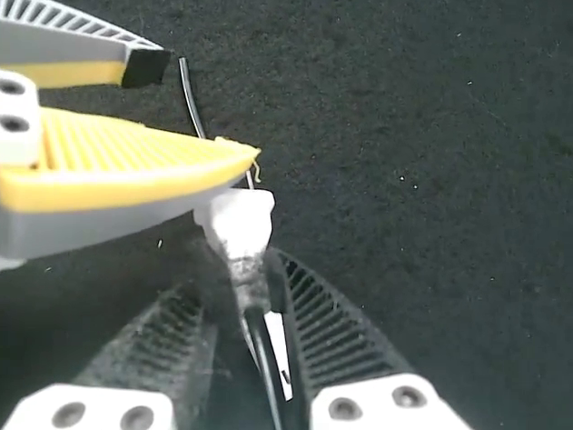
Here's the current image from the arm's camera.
does the camera sit more than 10 cm from the spot at pixel (356, 179)
=> yes
Compare the spot at pixel (138, 172) with the spot at pixel (462, 45): which one is closer to the camera?
=> the spot at pixel (138, 172)
The spot at pixel (288, 47) is less than 20 cm from camera, true?
=> no
Taking depth into account, what's the distance between the spot at pixel (303, 224) and the spot at pixel (356, 179) in centimeters?
=> approx. 4.2 cm
Quick one: depth of the spot at pixel (76, 225) in centimeters?
=> approx. 7.8 cm
